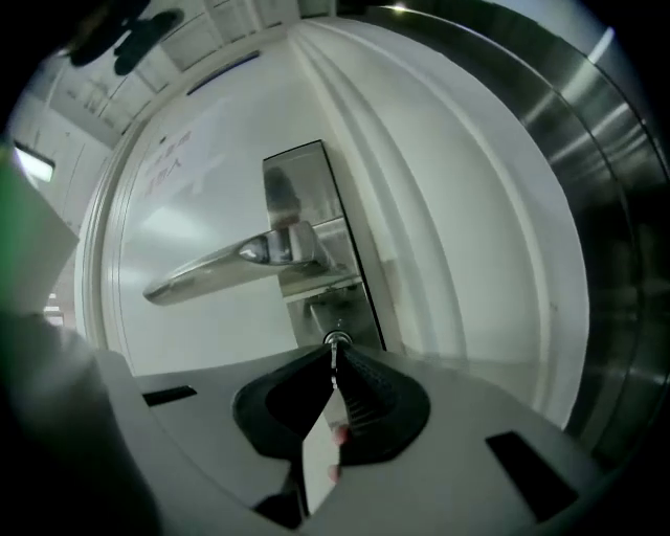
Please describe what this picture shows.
A wide-angle view shows a gripper with black jaws holding a key at the lock beneath a shiny metal lever handle on a white door.
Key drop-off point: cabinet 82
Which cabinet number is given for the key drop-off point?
Cabinet 82
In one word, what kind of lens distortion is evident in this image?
Fisheye
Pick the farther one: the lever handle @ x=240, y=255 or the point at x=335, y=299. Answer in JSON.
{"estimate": "point at x=335, y=299"}
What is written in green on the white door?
The writing is red, not green.
